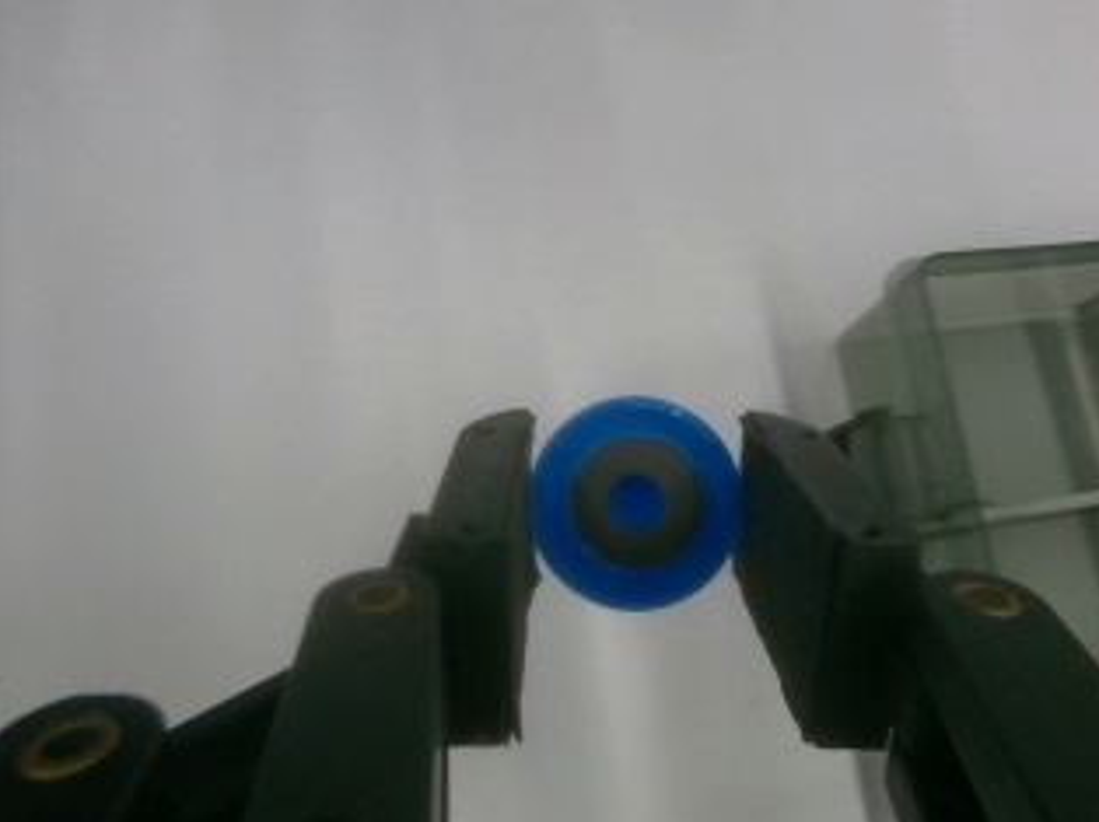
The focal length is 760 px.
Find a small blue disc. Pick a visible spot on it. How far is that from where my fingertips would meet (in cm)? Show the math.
Where the fingertips would meet: at (625, 464), depth ≈ 11.2 cm
Small blue disc: at (642, 421), depth ≈ 8.5 cm
Forward = object depth − fingertip depth = 8.5 − 11.2 = -2.7 cm
Right of the fingertips ≈ 0.0 cm
Down from the fingertips ≈ -0.6 cm
Straight-line distance = √(forward² + right² + down²) = √((-2.7)² + 0.0² + (-0.6)²) = 2.8 cm
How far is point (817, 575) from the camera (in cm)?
7.1
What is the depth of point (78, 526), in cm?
15.7
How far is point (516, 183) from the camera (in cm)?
18.4
